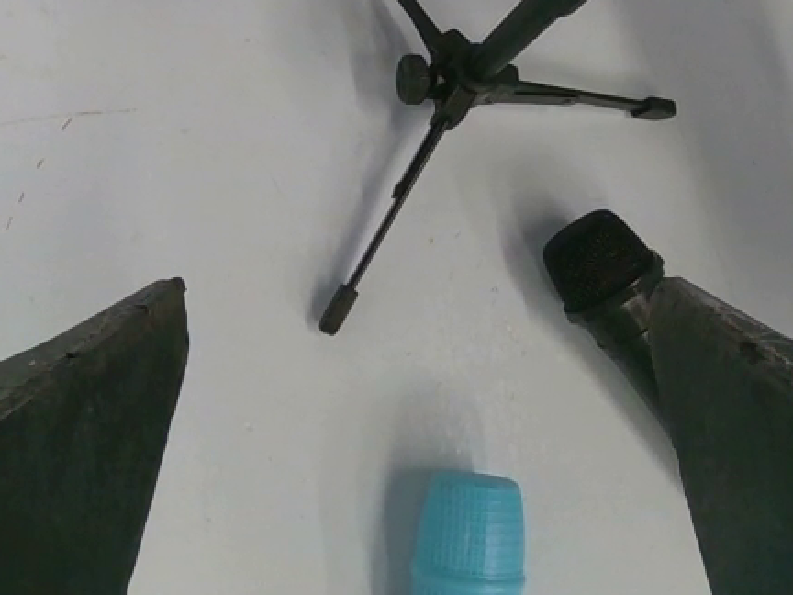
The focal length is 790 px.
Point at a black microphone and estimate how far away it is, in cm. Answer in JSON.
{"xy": [601, 263], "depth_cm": 34.3}
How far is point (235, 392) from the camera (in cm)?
32.2
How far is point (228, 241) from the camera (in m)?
0.334
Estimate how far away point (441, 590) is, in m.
0.294
